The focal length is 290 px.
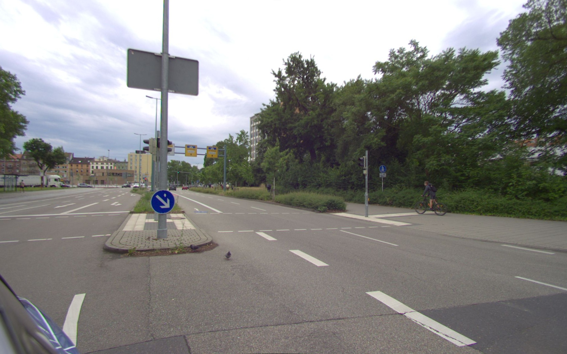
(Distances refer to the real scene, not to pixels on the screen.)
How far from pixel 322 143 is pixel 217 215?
94.9 ft

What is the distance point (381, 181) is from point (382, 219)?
10.0 metres

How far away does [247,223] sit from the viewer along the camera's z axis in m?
12.1

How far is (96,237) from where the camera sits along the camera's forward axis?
8.09 m

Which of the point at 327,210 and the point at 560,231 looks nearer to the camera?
the point at 560,231

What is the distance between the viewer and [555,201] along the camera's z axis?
14.9 metres

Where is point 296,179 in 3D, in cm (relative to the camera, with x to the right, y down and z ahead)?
(213, 46, 3691)

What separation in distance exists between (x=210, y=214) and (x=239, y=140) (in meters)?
63.4

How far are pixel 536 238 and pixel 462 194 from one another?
776cm

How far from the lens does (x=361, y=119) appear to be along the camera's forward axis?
28600 millimetres

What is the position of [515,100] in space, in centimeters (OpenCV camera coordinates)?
(1586, -494, 1978)

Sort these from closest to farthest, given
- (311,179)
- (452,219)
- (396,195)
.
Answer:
(452,219) → (396,195) → (311,179)

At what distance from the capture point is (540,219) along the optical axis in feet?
46.8

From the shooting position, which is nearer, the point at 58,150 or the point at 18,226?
the point at 18,226

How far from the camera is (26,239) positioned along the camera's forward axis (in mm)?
7726

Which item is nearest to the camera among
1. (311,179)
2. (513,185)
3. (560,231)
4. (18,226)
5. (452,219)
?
(18,226)

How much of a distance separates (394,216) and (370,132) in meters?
13.0

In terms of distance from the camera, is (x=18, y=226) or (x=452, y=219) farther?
(x=452, y=219)

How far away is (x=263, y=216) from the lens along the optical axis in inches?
592

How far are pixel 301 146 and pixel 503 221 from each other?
27.9m

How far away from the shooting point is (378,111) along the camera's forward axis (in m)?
23.3

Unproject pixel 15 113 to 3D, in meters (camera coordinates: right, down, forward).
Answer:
(-29.75, -6.93, 33.28)

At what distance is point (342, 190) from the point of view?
27.9 m
